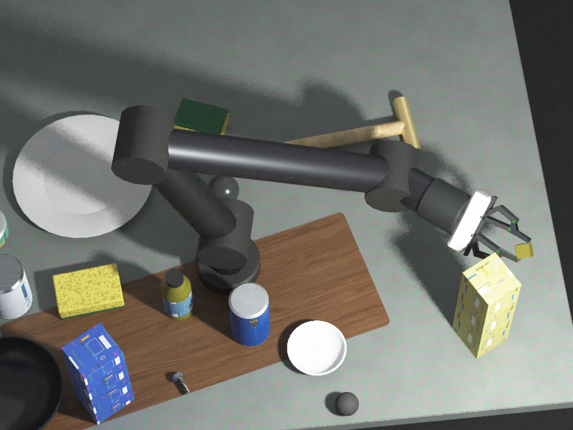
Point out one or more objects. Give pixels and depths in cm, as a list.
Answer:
- bottle (177,295): 283.1 cm
- sponge (201,117): 305.6 cm

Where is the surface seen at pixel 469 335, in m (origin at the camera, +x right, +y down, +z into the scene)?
(0.305, 0.200, 2.837)

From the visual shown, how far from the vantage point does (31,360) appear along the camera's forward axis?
9.377 ft

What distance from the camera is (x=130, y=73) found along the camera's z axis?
3145 mm

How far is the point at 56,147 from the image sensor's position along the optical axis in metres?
3.06

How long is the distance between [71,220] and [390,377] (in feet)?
2.06

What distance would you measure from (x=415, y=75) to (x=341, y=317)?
0.51m

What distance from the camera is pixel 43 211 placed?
9.842 feet

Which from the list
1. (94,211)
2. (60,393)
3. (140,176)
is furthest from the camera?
(94,211)

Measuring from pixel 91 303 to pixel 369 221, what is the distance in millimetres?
507

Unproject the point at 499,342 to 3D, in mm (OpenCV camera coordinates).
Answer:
(360, 216, 2877)

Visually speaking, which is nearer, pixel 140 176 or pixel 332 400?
pixel 140 176

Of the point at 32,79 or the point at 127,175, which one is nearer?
the point at 127,175

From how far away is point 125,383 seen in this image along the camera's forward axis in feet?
9.07

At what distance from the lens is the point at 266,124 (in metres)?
3.09

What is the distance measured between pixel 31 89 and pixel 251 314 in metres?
0.67

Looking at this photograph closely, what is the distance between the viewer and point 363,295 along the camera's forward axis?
9.605 feet

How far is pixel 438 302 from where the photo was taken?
9.581ft
